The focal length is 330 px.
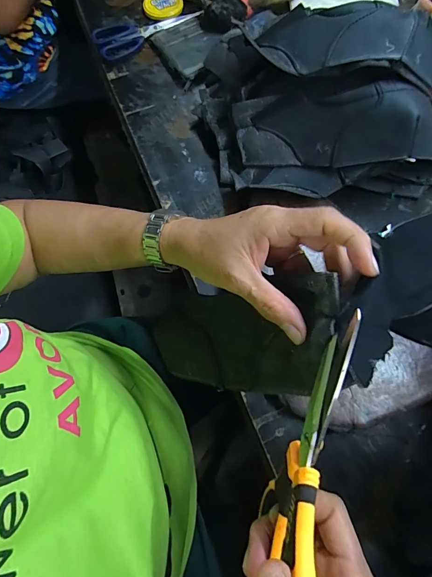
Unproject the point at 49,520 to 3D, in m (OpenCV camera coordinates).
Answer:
(-0.102, 0.135, 0.221)

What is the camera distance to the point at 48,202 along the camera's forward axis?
0.330m

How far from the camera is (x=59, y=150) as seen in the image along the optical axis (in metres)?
0.608

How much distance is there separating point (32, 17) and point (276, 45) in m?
0.588

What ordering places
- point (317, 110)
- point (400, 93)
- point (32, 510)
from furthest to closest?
point (317, 110)
point (400, 93)
point (32, 510)

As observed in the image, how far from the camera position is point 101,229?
0.305 metres

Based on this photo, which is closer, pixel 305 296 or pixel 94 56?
pixel 305 296

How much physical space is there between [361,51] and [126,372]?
0.434 meters

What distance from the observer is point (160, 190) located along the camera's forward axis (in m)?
0.432

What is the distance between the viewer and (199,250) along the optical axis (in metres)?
0.250

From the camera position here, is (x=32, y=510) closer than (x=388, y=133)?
Yes

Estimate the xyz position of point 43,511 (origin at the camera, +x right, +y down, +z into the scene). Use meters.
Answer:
(-0.105, 0.129, 0.219)

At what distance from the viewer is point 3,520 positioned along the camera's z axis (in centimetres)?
19.8

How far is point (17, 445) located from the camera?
0.702 ft

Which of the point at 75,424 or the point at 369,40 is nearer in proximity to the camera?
the point at 75,424

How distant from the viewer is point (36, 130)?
68.7 cm

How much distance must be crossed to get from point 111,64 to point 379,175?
45.0 cm

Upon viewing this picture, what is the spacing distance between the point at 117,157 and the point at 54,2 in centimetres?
72.8

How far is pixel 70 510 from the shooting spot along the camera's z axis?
237 mm

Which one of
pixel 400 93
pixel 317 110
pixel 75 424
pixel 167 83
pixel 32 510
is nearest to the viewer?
pixel 32 510

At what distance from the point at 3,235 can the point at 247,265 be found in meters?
0.219

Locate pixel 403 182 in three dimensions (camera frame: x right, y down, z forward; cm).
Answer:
(23.9, -14.2, 42.0)

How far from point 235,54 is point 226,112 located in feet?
0.342
